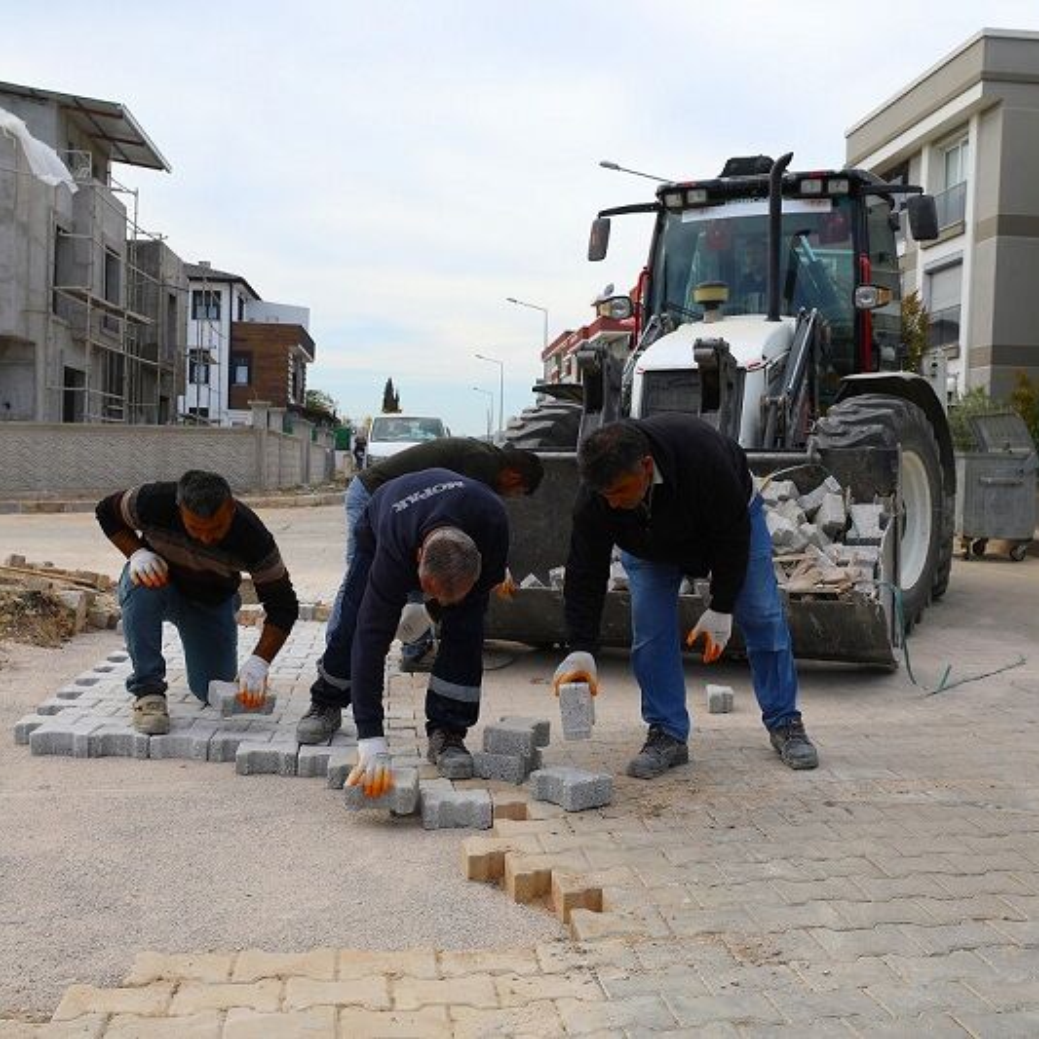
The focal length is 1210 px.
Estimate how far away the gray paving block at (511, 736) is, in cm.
462.5
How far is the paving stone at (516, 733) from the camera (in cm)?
475.8
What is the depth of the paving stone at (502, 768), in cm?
453.5
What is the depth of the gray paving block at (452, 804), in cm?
405.1
